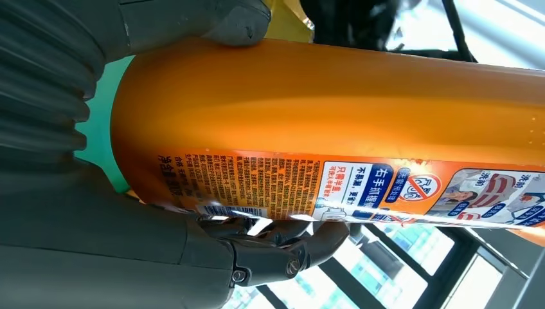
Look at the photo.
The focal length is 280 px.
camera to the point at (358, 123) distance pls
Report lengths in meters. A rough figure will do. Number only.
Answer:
0.10
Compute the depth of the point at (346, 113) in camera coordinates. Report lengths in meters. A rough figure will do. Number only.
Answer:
0.10
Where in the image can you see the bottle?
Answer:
(334, 103)
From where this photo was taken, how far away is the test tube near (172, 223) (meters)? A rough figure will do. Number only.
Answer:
Test tube not visible.
